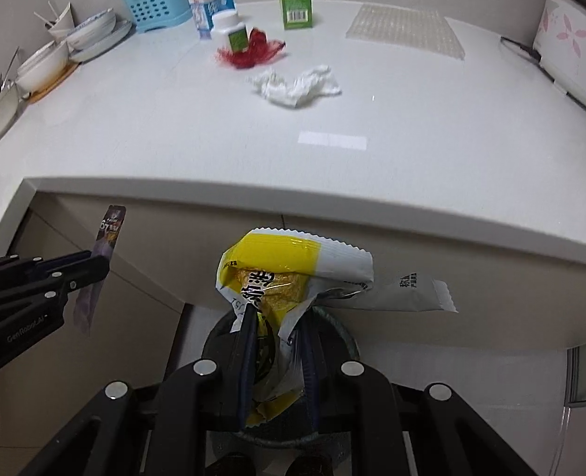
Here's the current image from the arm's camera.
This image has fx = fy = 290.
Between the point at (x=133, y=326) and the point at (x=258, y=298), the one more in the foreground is the point at (x=258, y=298).
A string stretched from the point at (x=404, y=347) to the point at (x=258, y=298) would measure 92.9 cm.
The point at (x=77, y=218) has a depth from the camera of 44.9 cm.
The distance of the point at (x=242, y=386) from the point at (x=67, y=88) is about 72.5 cm.
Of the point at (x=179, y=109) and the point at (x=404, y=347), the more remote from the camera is the point at (x=404, y=347).
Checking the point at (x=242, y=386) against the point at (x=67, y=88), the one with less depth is the point at (x=242, y=386).
